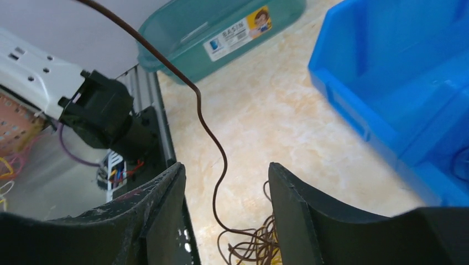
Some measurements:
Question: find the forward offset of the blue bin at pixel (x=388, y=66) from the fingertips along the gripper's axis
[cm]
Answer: 18.7

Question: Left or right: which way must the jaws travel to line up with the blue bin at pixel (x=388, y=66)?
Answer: right

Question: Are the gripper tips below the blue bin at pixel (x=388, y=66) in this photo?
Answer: yes

